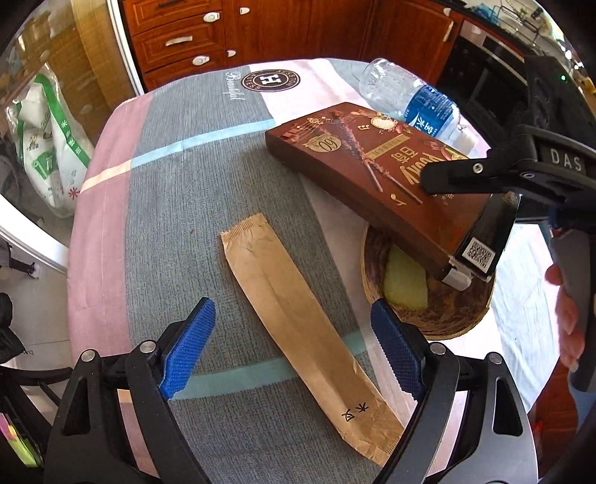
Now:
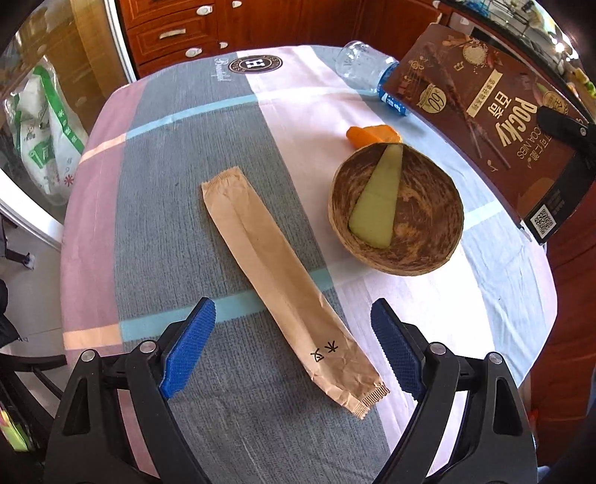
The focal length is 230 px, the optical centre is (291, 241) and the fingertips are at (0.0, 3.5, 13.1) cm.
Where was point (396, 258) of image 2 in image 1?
[435, 316]
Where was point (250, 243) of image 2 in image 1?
[280, 308]
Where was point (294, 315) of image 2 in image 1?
[326, 380]
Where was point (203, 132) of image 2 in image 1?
[219, 165]
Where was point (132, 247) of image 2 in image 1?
[147, 303]
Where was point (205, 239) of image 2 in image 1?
[230, 301]
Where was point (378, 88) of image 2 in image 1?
[405, 112]
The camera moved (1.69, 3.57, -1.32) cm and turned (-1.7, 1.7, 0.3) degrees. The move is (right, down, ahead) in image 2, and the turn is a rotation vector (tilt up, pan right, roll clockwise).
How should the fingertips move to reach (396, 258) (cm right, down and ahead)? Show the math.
Match in image 1: (435, 316)
Lens distortion: too large to triangulate
Depth by eye: about 14.7 cm
Right of the camera: about 7.2 cm
Down from the camera: about 1.2 cm
Offset = (right, down, depth) - fingertips = (7.2, 1.2, 14.7) - (0.0, 3.5, 13.1) = (7.2, -2.3, 1.6) cm
Would closing now pinch that exact spot? no
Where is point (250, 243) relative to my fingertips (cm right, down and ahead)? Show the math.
Match in image 1: (280, 308)
Lens distortion: small
Corrected for the turn = (280, 308) rotated by (1.7, -1.7, -0.3) degrees = (274, 301)
Parallax in y = 301 - 243 = 58 px
Pixels from centre = 301 - 241 = 60 px
Depth = (focal length * move down - pixels from centre * move ahead) / parallax = (230 * 3.57 - 60 * (-1.32)) / 58 = (821.1 - (-79.2)) / 58 = 900.3 / 58 = 15.5 cm
Right of the camera = (x - centre x) * depth / focal length = (250 - 291) * 15.5 / 230 = -2.8 cm
Down from the camera = (y - centre y) * depth / focal length = (243 - 241) * 15.5 / 230 = 0.1 cm
Offset = (right, down, depth) - fingertips = (-2.8, 0.1, 15.5) - (0.0, 3.5, 13.1) = (-2.8, -3.4, 2.4) cm
Would closing now pinch that exact spot? no
